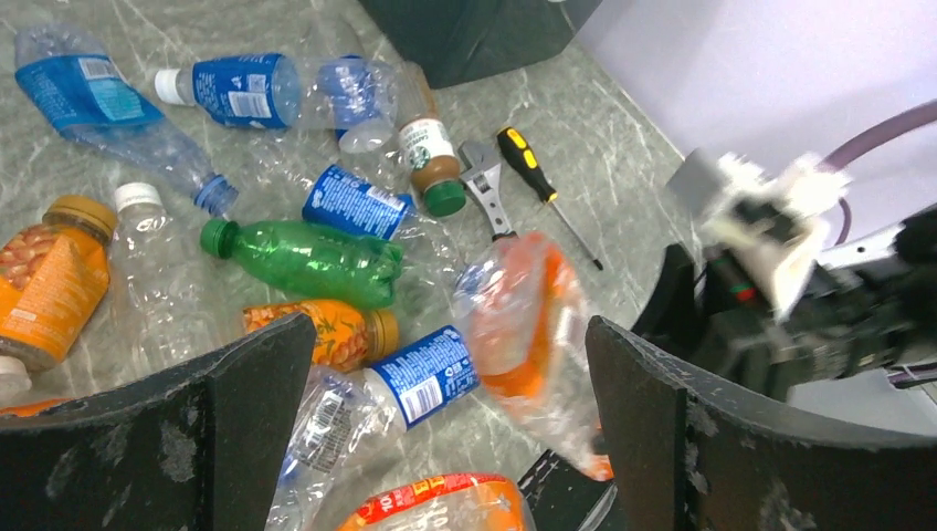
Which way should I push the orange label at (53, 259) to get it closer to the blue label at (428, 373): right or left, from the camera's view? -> right
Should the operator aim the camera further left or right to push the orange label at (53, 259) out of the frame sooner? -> right
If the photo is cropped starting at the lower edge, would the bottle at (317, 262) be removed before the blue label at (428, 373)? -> no
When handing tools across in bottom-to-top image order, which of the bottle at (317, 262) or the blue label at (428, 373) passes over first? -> the blue label
